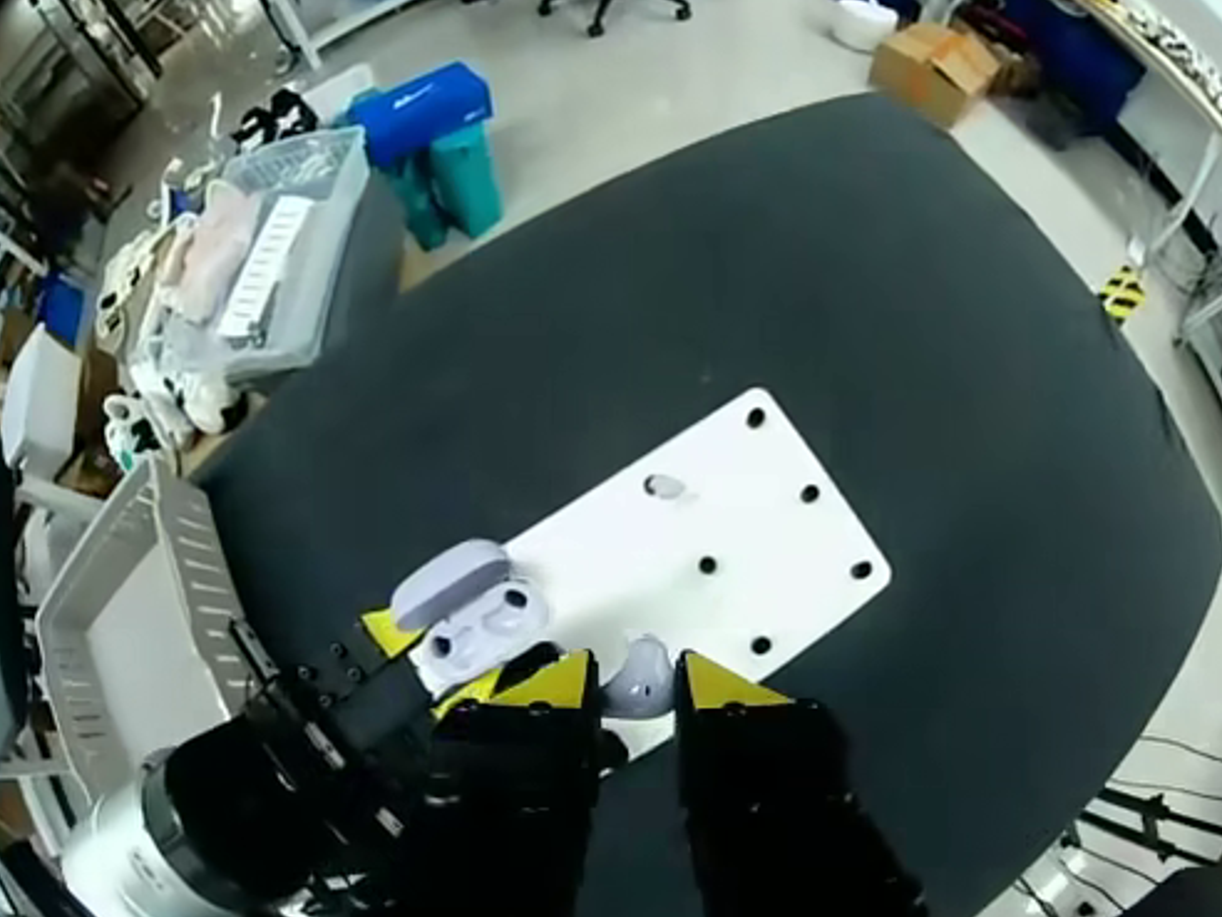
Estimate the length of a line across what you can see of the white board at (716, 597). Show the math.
Actual size: about 15.9 cm
Edge pixels: (633, 466), (766, 675)
Size in pixels = sqrt((766 - 633)^2 + (675 - 466)^2) = 248 px
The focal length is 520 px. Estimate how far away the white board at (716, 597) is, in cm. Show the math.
Depth = focal length * actual size / size in pixels = 520 * 15.9 / 248 = 33.3 cm
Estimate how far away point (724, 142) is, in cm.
42.5
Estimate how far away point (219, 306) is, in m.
0.573
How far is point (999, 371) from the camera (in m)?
0.352
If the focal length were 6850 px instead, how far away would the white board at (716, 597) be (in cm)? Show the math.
Depth = focal length * actual size / size in pixels = 6850 * 15.9 / 248 = 439.2 cm
